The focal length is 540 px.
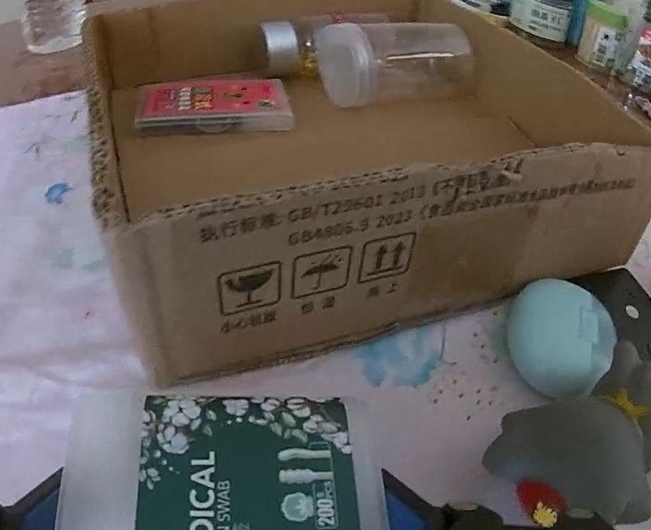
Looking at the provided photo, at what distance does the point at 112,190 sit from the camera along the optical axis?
0.144 meters

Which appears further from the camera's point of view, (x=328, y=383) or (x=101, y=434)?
(x=328, y=383)

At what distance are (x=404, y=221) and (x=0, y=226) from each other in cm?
20.1

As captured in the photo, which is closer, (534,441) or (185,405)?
(185,405)

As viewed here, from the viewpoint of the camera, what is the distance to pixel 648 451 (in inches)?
6.03

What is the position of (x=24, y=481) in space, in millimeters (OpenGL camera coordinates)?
(-99, -71, -149)

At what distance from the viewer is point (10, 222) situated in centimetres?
24.3

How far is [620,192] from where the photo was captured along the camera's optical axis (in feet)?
0.693

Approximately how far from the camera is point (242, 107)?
0.294 m

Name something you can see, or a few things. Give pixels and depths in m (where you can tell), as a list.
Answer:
- silver-capped jar [280, 43]: 0.325 m
- clear bottle [396, 62]
- red card case [212, 109]: 0.289 m
- cardboard box [375, 239]: 0.172 m

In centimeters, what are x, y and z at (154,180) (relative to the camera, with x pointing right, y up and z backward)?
(-8.1, 4.2, -25.1)

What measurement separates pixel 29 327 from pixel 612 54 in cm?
61.1

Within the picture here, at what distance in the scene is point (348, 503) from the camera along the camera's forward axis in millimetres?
118

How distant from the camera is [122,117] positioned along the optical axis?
301 millimetres

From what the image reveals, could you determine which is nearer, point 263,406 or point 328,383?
point 263,406

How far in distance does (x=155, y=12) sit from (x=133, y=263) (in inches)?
9.69

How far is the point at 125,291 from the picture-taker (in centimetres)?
14.8

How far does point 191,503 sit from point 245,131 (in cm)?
22.2
